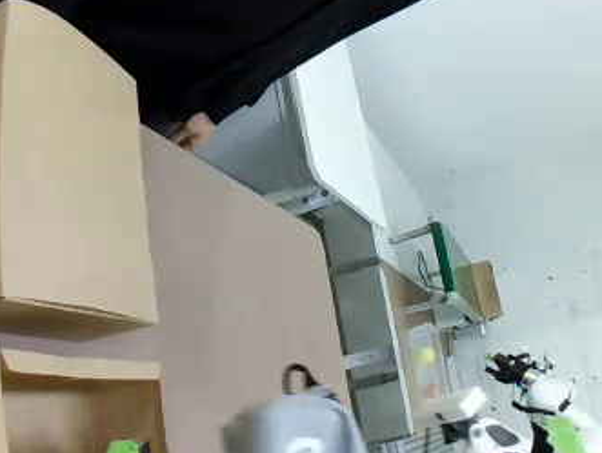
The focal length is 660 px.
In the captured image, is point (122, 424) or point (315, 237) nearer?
point (122, 424)

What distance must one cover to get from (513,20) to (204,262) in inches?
83.35

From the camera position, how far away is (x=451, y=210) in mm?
3558

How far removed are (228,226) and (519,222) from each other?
2.77 m

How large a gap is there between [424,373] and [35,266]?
6.132 feet

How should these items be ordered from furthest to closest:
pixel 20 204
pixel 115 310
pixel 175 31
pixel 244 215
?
pixel 244 215, pixel 175 31, pixel 115 310, pixel 20 204

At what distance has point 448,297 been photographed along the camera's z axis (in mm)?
2448

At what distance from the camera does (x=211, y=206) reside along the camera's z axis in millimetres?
915

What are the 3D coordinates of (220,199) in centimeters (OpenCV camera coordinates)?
(-11.5, -4.0, 94.3)

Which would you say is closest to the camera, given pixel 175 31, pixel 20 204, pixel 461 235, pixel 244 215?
pixel 20 204

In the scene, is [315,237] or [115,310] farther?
[315,237]

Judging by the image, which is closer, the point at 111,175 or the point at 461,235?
the point at 111,175

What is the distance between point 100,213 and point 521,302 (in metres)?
3.08

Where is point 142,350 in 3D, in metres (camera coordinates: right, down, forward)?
(-0.167, 0.129, 0.674)

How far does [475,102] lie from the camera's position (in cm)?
300.3

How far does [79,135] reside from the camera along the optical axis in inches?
20.48

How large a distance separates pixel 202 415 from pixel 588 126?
302.9cm

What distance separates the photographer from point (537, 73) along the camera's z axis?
2822mm

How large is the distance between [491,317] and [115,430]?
274.4 centimetres

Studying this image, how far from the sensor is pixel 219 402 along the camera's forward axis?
2.569 feet

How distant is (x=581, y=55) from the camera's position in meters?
2.70

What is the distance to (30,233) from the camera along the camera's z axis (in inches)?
17.15

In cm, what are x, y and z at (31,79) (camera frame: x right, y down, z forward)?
(-20.6, -11.6, 47.2)
